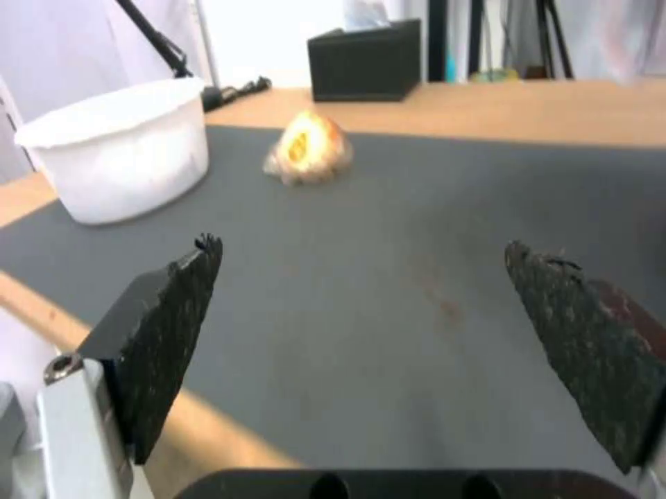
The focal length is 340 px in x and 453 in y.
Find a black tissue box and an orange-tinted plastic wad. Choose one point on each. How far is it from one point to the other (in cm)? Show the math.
Black tissue box: at (365, 51), depth ~ 63.4 cm
Orange-tinted plastic wad: at (309, 148), depth ~ 41.1 cm
Gap across the image ~ 20.8 cm
Depth gap = 63.4 - 41.1 = 22.3 cm
Distance = sqrt(gap across the image**2 + depth gap**2) = sqrt(20.8**2 + 22.3**2) = 30.5 cm
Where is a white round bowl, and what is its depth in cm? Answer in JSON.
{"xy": [121, 148], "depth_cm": 38.4}
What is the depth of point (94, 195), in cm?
40.9
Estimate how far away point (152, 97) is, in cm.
55.2
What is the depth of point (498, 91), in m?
0.593
